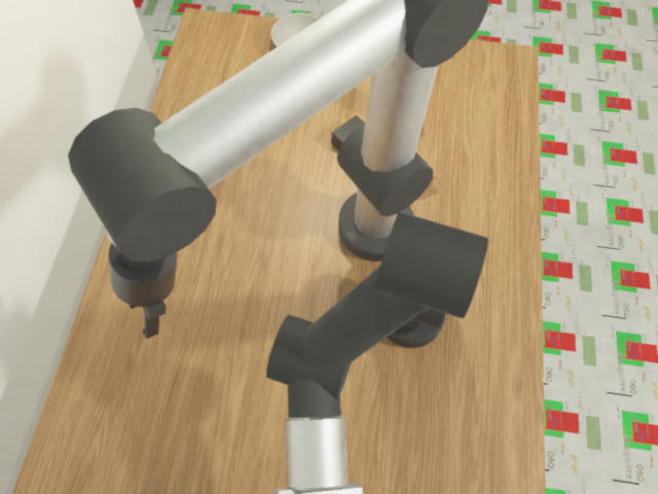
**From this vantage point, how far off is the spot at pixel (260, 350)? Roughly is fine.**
About 101 cm.

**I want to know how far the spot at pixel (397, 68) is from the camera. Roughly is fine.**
About 72 cm.

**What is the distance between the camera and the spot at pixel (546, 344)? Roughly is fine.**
About 200 cm.

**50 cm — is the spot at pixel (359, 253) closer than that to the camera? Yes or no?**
No.

